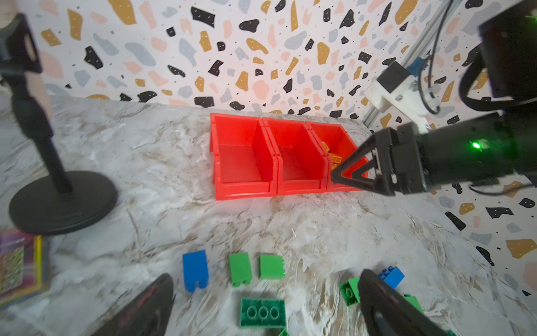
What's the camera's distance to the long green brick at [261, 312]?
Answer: 263mm from the camera.
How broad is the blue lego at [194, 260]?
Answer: It measures about 31mm.
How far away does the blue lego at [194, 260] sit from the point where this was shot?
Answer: Estimated at 266mm.
